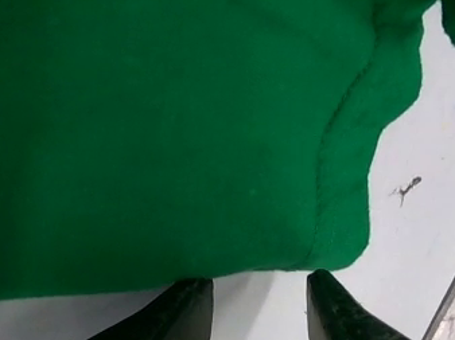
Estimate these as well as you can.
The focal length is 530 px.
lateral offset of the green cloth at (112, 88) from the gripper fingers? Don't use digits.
left one inch
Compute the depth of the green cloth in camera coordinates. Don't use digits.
four inches
